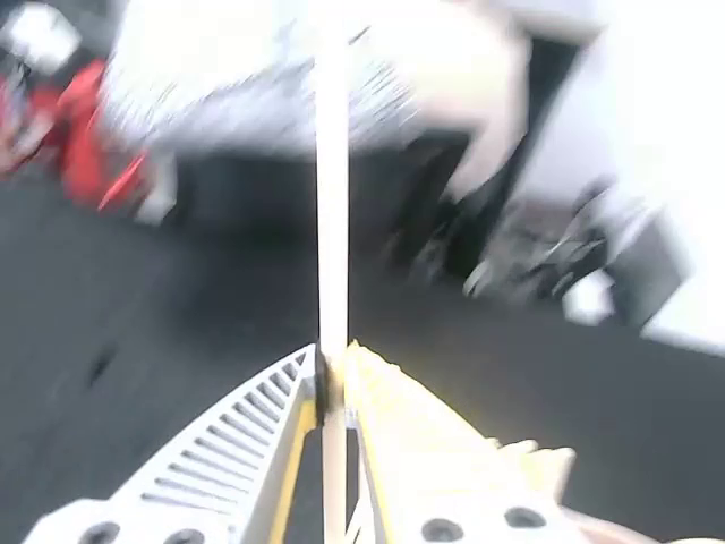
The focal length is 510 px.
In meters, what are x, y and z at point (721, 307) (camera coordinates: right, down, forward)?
(0.770, 0.087, 1.072)

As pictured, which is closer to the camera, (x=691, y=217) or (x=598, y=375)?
(x=598, y=375)

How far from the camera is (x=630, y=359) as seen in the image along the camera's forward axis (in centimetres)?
52.6

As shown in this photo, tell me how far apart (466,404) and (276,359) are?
0.574ft

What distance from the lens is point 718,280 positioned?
1.081 metres

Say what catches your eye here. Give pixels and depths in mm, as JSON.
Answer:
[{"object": "single chopstick", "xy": [331, 204], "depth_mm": 121}]

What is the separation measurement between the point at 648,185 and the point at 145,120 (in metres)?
1.363

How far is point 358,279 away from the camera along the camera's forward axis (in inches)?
21.83

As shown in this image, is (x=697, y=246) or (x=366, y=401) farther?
(x=697, y=246)

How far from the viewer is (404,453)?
0.295 feet

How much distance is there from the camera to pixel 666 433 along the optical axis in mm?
470

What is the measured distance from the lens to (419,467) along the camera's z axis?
0.283 feet

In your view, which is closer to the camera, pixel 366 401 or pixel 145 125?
pixel 366 401

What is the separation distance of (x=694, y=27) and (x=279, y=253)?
4.036 ft

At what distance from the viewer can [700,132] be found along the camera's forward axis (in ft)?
3.924

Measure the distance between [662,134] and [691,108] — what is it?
0.106m

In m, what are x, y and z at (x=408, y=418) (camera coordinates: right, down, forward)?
(0.011, 0.030, 0.100)

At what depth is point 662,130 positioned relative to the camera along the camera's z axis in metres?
1.327
